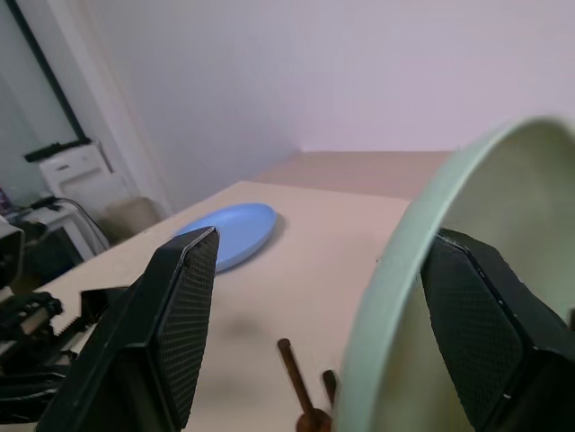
Q: Checking: how far is the surface at 397,318 from my camera right now?
A: 8.0 cm
Q: the surface at 147,299 further from lens than the surface at 269,250
Return a boolean.
A: False
Q: Which object has the greater depth, the surface at 286,241 or the surface at 498,391?
A: The surface at 286,241
